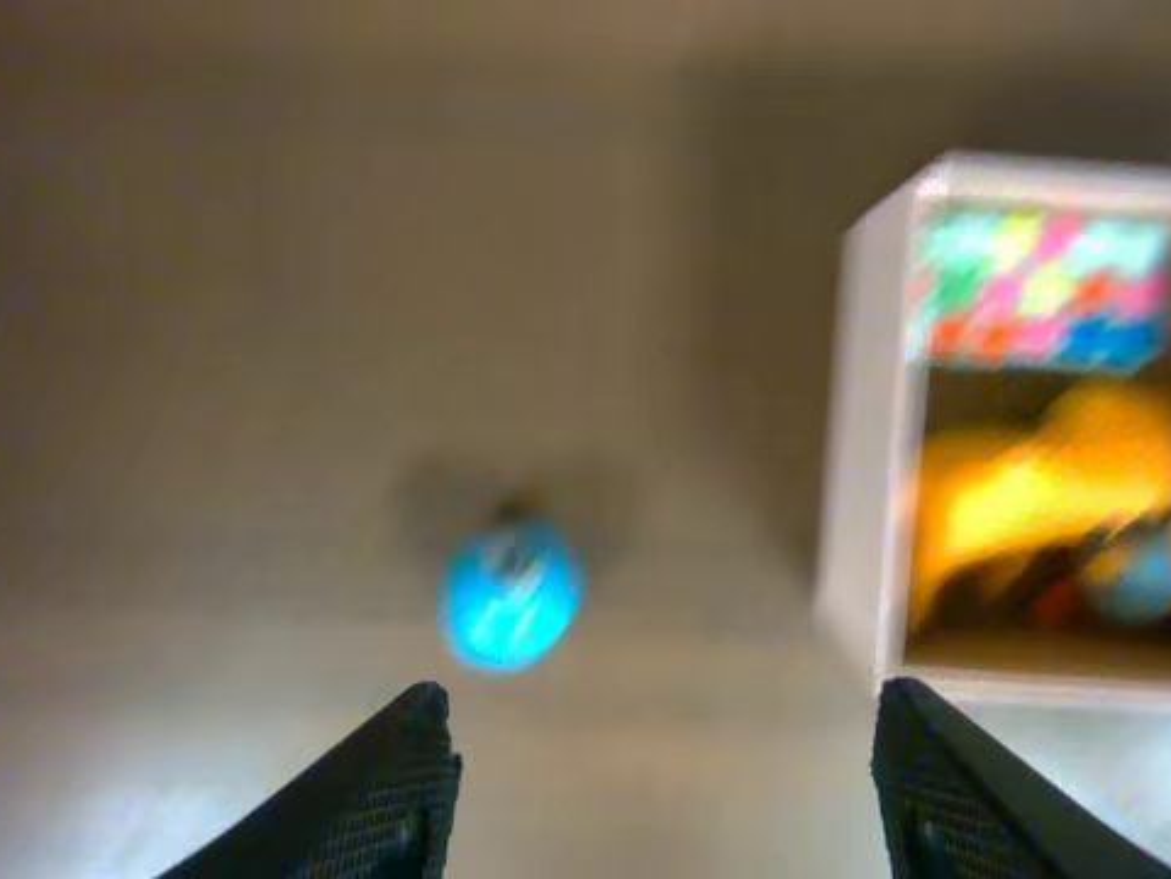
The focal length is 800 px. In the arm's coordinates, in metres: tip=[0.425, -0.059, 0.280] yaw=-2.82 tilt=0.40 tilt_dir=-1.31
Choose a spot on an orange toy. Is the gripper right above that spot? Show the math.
Orange toy: pixel (1025, 489)
Where the gripper would land: (656, 480)
Offset right in the image ≈ 0.150 m
Offset up in the image ≈ 0.004 m
Image right, in the arm's axes = (cos(yaw), sin(yaw)) = (cos(-2.82), sin(-2.82)) = (-0.949, -0.316)
Image up, in the arm's axes = (-sin(yaw), cos(yaw)) = (0.316, -0.949)
Move = offset right × image right + offset up × image up = 0.150 × (-0.949, -0.316) + 0.004 × (0.316, -0.949) = (-0.141, -0.051) m
New position = tip + move = (0.425, -0.059) + (-0.141, -0.051) = (0.284, -0.110) m
Length of the move = √((-0.141)² + (-0.051)²) = 0.150 m
Lined up (within 0.02 m)? 0.150 ≥ 0.02, so no
